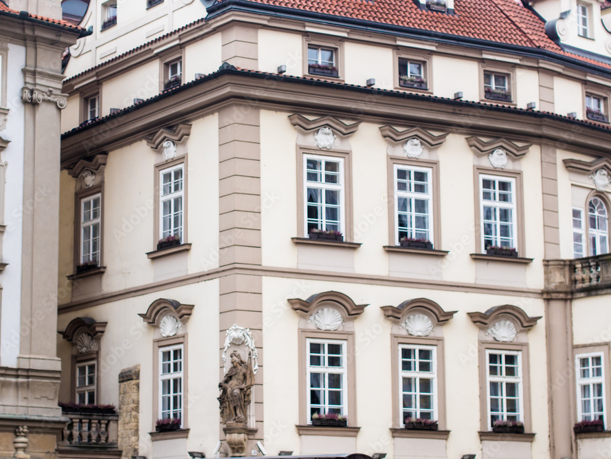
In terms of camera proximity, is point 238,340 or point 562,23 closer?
point 238,340

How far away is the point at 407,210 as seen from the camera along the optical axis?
33.6 metres

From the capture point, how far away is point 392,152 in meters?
33.7

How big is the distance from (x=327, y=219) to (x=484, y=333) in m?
4.95

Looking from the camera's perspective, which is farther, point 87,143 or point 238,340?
point 87,143

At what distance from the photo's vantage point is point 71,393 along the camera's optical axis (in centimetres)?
3590

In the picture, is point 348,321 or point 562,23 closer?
point 348,321

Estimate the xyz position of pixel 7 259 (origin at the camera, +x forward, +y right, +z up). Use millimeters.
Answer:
(31551, -6820, -693)

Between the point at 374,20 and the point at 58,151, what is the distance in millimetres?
8442

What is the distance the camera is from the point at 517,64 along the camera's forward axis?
35.8 m

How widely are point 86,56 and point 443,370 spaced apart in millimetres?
13339

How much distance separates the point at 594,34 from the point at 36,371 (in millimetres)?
18285

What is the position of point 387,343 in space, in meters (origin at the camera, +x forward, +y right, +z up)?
(32.50, 1.95, -2.68)

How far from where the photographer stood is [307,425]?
31.0 metres

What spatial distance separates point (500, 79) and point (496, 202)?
339 cm

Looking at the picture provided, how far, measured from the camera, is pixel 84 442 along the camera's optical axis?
32.5 meters

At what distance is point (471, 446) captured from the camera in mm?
33101

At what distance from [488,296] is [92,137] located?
36.5 ft

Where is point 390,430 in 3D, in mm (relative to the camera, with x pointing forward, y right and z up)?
(32097, 1986, -4677)

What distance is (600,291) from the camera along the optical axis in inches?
1345

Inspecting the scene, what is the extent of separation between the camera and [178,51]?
34370 mm
